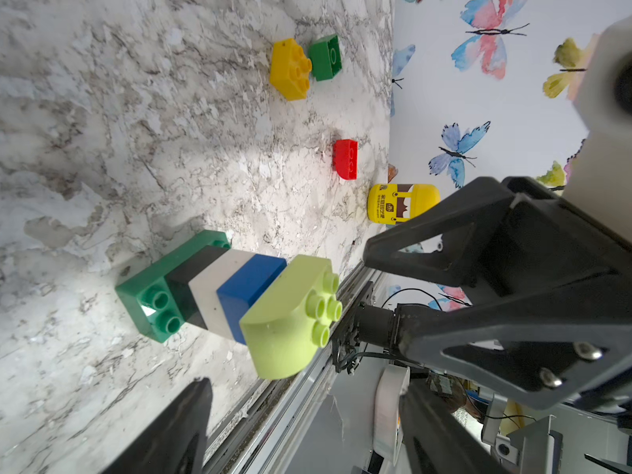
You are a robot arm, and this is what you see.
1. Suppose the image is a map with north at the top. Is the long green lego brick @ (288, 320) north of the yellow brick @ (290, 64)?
no
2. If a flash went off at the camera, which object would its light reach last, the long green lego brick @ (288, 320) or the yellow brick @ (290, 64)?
the yellow brick
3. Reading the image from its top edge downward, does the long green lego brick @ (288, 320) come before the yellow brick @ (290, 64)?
no
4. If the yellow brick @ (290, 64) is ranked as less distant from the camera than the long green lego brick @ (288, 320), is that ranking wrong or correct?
wrong
